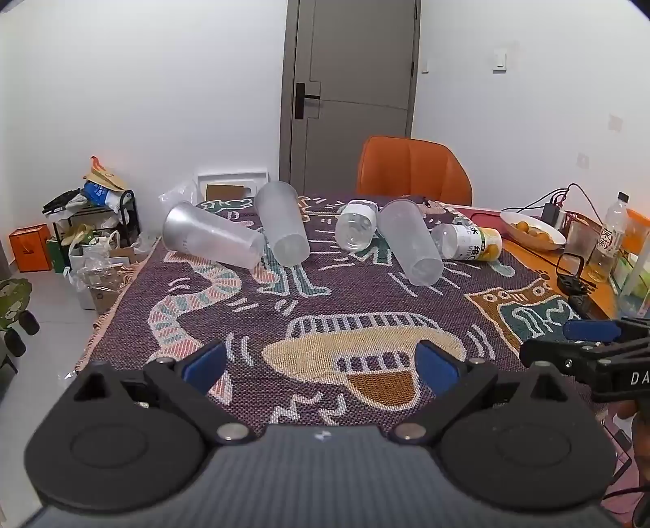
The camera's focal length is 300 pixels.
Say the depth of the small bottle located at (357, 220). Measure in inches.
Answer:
19.1 inches
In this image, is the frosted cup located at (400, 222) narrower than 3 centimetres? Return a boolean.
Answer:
false
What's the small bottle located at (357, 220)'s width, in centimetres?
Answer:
6.3 centimetres
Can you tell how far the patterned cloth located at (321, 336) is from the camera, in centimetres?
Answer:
32.7 centimetres
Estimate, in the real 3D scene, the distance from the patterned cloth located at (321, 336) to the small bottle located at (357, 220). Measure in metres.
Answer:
0.228 metres
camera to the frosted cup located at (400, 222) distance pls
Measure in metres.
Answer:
0.466 metres
